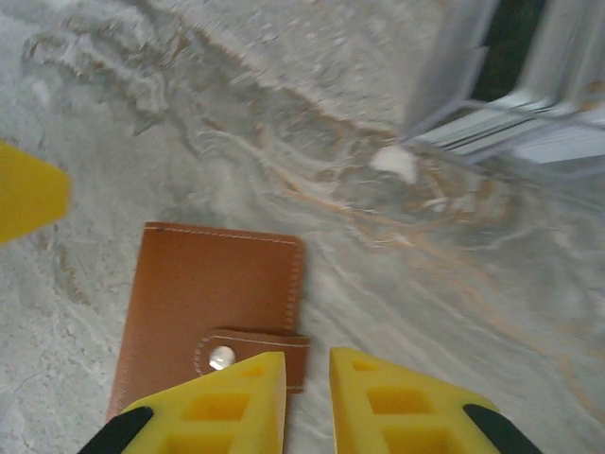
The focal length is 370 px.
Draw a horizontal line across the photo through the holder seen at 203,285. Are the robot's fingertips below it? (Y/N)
Y

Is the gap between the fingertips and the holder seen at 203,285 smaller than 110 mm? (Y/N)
Y

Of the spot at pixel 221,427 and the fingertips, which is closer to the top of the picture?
the fingertips

